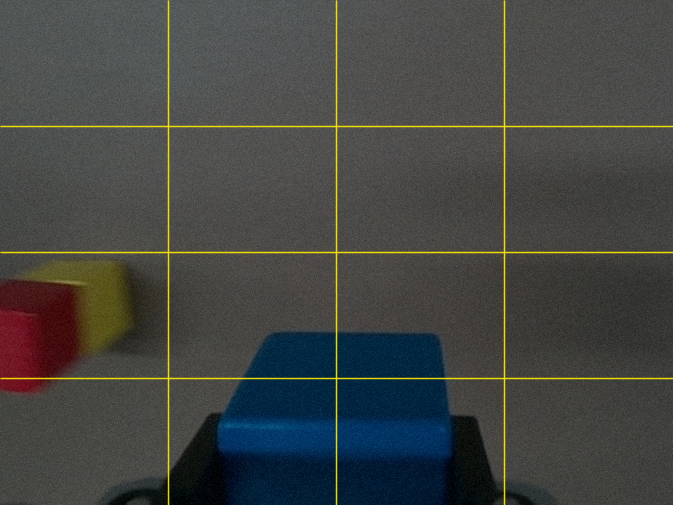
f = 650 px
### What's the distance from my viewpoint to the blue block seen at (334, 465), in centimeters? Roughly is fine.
~14 cm

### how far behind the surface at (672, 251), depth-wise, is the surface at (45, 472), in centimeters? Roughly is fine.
~12 cm

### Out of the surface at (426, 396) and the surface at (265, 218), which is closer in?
the surface at (426, 396)

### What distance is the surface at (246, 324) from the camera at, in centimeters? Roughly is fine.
~44 cm

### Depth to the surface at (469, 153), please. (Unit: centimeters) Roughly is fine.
~39 cm

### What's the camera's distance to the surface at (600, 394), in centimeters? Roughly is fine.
~42 cm

